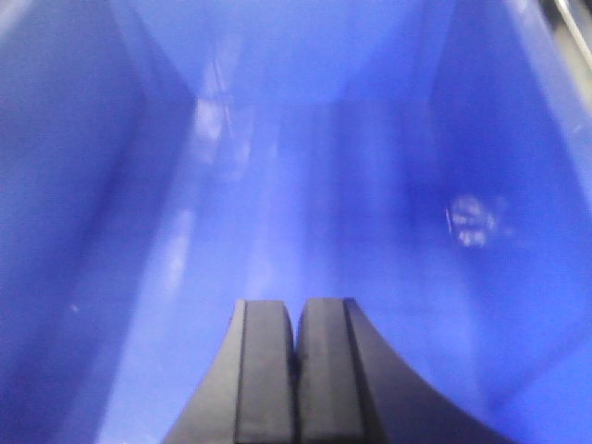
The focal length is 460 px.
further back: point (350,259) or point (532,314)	point (350,259)
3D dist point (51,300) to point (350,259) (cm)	22.7
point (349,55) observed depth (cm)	45.8
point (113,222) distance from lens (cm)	40.4
